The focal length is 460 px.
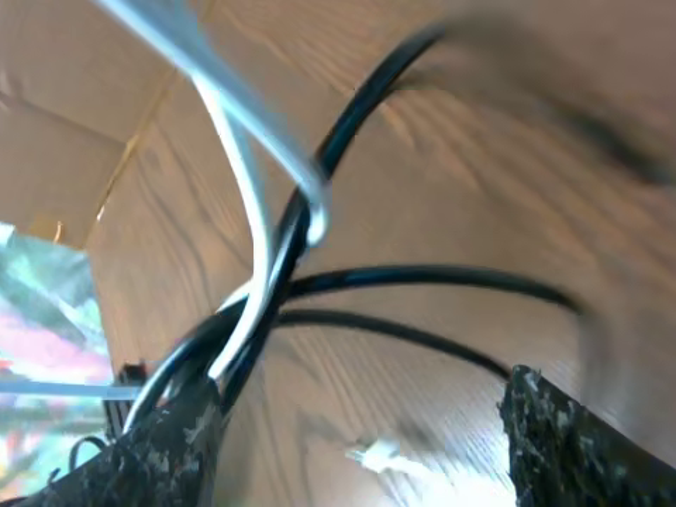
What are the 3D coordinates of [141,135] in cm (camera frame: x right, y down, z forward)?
(-31.8, -19.1, 74.8)

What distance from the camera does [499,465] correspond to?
0.246m

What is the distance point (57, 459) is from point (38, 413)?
0.173 meters

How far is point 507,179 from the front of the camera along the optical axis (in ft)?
0.935

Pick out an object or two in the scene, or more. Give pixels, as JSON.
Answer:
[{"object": "white cable", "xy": [240, 169]}]

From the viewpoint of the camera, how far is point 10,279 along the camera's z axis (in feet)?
2.612

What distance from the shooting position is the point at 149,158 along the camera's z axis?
70.2 centimetres

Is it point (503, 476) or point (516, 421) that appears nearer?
point (516, 421)

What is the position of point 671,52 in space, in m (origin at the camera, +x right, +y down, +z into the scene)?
(0.179, -0.108, 0.237)

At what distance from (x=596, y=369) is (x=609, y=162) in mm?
112

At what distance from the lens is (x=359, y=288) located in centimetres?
34.6

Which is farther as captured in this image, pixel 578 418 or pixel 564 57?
pixel 564 57

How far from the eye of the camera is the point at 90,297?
89.1 centimetres

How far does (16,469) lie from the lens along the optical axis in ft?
3.450

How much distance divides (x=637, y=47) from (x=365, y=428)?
0.286 meters

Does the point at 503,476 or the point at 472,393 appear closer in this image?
the point at 503,476

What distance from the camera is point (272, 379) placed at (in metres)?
0.387

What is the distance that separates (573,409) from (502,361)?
196 mm
